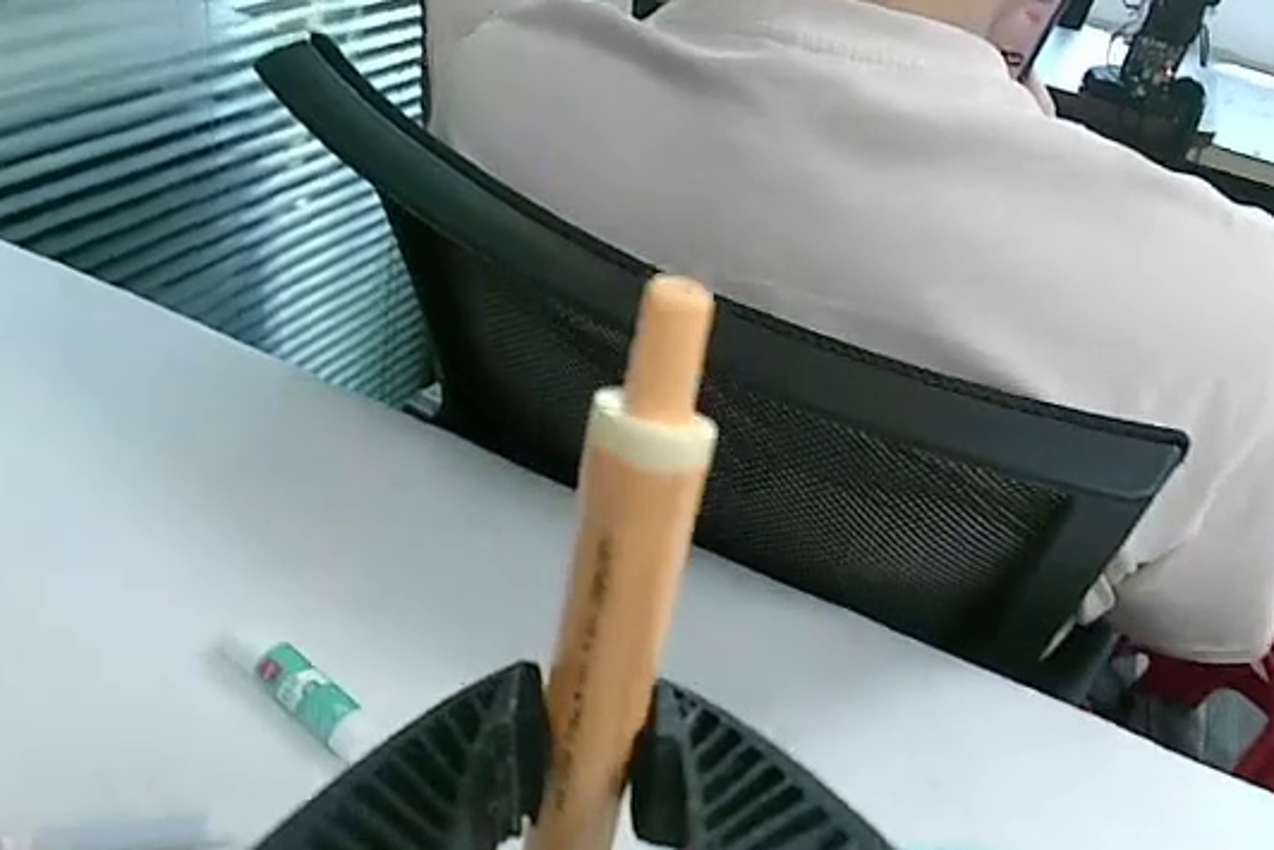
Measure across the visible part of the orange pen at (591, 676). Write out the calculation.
Actual size ~ 1.2 cm
Opposite edges: (550, 668), (651, 688)
Size in pixels = sqrt((651 - 550)**2 + (688 - 668)**2) = 103 px
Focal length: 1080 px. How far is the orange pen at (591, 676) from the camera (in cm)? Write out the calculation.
Distance from the camera = focal length * actual size / size in pixels = 1080 * 1.2 / 103 = 12.6 cm
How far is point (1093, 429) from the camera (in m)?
0.39
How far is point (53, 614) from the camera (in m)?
0.46
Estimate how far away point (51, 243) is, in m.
0.96
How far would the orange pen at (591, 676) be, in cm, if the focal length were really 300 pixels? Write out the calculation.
Distance from the camera = focal length * actual size / size in pixels = 300 * 1.2 / 103 = 3.5 cm
